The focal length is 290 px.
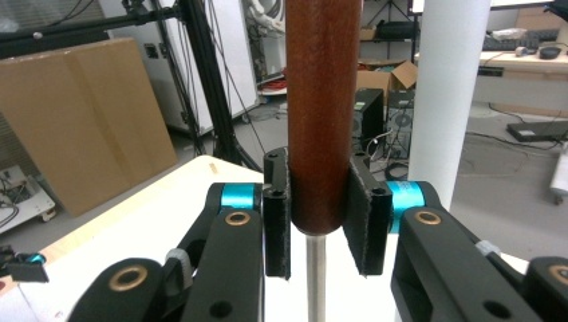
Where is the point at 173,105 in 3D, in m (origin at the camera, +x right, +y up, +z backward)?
(-0.867, 0.433, -2.283)

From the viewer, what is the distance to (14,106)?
4.637ft

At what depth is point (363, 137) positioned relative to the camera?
1768 mm

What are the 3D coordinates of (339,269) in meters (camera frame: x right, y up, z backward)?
(0.083, -0.161, -0.431)

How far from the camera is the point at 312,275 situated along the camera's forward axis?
0.377 feet

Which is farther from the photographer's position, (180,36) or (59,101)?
(180,36)

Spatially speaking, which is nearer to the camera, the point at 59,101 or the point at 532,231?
the point at 532,231

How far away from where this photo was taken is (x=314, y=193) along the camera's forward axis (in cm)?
9.0

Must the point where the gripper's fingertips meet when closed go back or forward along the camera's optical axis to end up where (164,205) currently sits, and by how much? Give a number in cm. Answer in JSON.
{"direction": "forward", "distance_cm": 51.9}

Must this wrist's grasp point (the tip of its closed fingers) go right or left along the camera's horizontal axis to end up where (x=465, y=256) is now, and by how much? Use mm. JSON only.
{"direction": "right", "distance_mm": 25}

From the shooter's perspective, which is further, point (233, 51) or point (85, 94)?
point (233, 51)

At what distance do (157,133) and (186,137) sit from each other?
507 millimetres

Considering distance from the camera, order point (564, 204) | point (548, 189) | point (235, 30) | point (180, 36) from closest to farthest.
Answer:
point (564, 204), point (548, 189), point (180, 36), point (235, 30)

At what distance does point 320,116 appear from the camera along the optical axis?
0.080m

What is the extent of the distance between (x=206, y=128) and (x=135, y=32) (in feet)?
2.785

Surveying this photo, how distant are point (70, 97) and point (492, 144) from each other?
99.62 inches

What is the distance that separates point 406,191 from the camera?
3.25 inches

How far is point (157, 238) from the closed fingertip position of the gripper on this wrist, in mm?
516

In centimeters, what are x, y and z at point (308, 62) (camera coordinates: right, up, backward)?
(0.6, 2.5, -7.4)

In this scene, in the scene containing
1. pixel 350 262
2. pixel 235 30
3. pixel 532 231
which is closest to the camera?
pixel 350 262

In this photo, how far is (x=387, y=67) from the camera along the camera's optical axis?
265.7 cm

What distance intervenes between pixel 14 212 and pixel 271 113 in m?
1.979

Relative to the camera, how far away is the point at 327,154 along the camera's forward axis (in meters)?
0.085

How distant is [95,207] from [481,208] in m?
2.171

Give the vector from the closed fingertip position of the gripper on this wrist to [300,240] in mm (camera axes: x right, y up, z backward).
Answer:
(19, -128, -375)

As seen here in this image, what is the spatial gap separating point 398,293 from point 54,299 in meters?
0.576

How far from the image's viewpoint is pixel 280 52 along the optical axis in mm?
3067
